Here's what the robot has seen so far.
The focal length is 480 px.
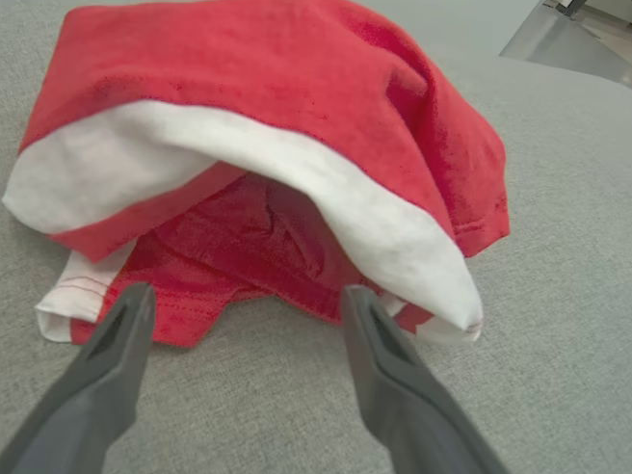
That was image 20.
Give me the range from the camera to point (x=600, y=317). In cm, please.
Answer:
29.8cm
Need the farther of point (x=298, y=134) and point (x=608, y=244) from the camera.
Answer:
point (x=608, y=244)
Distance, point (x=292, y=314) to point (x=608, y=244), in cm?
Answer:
27.7cm
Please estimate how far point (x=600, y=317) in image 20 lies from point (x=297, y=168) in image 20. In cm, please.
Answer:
24.4cm
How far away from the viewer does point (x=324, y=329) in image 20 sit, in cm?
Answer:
20.0cm
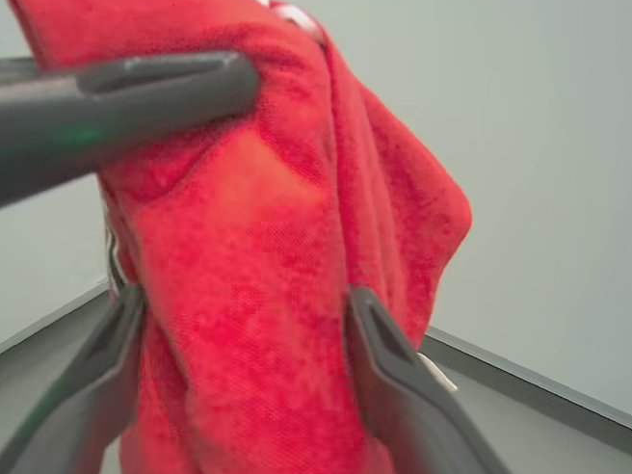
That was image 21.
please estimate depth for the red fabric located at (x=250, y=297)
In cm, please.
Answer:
8.7cm
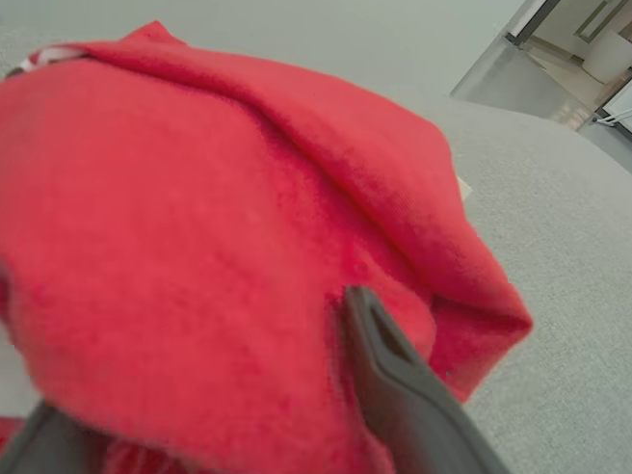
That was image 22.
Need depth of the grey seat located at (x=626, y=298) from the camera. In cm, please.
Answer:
45.5cm
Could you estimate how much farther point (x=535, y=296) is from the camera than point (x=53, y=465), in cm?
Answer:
30.4cm
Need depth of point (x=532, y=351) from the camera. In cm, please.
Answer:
31.1cm
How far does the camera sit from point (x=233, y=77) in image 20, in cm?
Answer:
13.6cm
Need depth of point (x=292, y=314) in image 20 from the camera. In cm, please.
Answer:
19.7cm
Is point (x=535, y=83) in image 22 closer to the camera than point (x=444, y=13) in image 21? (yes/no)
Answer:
no
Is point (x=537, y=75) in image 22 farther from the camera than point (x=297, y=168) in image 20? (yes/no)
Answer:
yes
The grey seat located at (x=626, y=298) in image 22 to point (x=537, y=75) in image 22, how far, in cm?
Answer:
393.3cm
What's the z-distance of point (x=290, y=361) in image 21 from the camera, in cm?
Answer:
9.1cm
